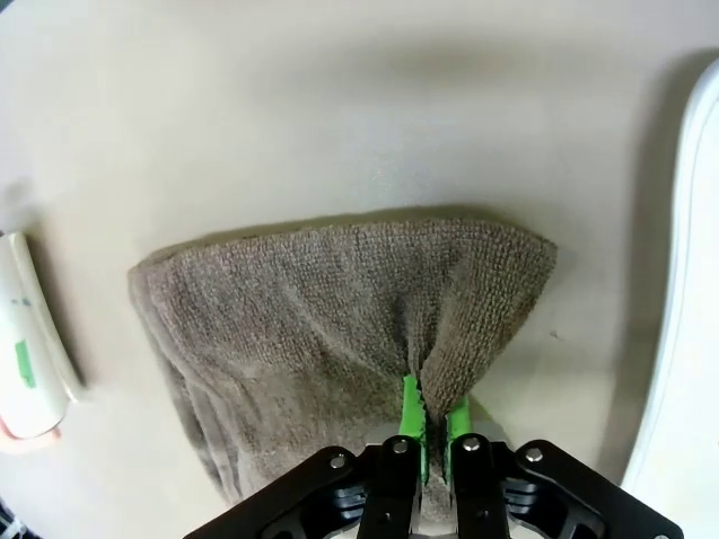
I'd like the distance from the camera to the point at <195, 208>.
15 cm

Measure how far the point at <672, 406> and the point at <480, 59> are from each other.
16 cm

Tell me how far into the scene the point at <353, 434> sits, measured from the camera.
16 cm

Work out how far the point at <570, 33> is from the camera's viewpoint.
10 cm

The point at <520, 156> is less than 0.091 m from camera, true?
no

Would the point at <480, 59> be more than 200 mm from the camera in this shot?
no

